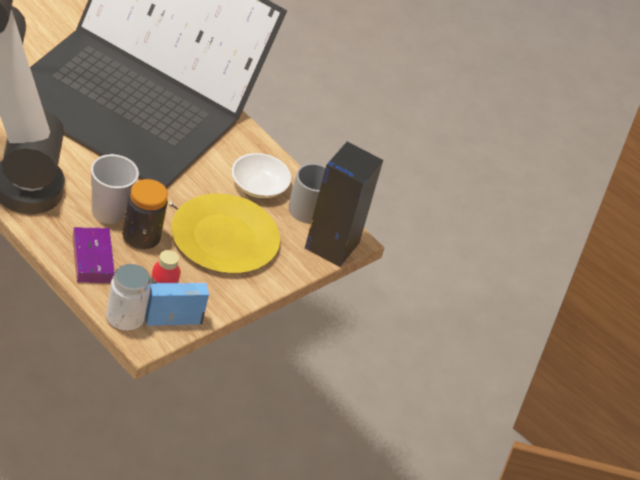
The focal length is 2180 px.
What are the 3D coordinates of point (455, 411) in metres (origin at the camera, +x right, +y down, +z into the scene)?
(0.274, 0.347, 4.423)

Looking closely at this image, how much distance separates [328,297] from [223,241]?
949 mm

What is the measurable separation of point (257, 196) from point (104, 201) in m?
0.280

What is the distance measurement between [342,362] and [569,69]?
1179 mm

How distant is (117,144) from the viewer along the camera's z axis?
3.758m

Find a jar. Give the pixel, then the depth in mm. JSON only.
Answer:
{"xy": [128, 297], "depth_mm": 3421}

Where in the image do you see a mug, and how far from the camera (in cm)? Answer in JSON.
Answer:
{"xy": [306, 192], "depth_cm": 368.0}

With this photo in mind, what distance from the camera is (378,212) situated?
15.707 ft

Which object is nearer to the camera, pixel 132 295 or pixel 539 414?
pixel 132 295

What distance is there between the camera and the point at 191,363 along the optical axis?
4.379 m

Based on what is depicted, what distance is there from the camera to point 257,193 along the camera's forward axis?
12.190ft

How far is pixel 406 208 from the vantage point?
481.3 cm

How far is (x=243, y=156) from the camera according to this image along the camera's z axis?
3773 millimetres

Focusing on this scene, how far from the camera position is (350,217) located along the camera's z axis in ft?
11.771

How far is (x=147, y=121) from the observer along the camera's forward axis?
3.812m

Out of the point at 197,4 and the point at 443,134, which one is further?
the point at 443,134

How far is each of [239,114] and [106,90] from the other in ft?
0.781

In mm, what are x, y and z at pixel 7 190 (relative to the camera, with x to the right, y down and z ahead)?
(-515, -82, 3599)

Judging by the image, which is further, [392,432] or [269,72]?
[269,72]
